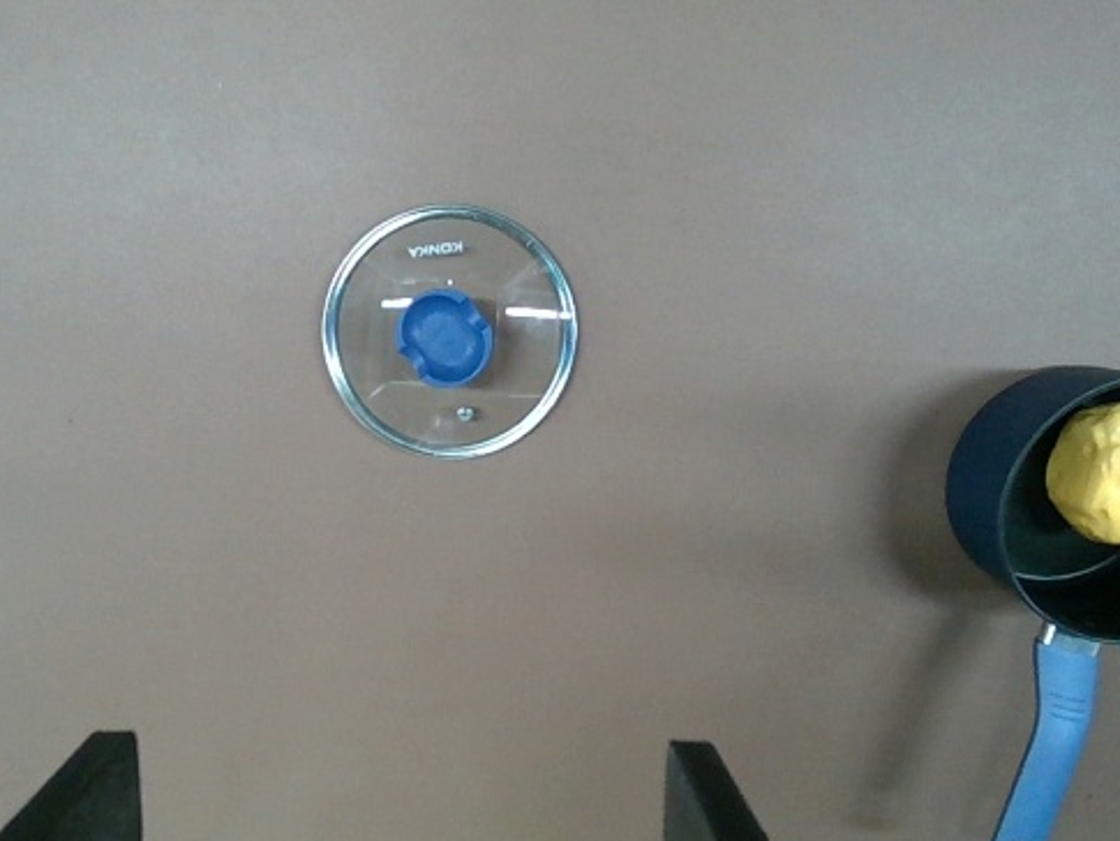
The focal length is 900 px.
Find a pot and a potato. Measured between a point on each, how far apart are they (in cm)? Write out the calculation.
Pot: pixel (998, 477), depth ≈ 54.5 cm
Potato: pixel (1109, 472), depth ≈ 55.7 cm
Gap in the image plane ≈ 7.8 cm
Depth gap = 55.7 - 54.5 = 1.2 cm
Total distance = sqrt(gap in the image plane^2 + depth gap^2) = sqrt(7.8^2 + 1.2^2) = 7.9 cm
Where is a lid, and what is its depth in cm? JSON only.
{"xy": [453, 331], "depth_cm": 56.1}
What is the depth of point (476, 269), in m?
0.606
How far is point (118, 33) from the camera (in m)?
0.585
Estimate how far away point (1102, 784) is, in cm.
65.7
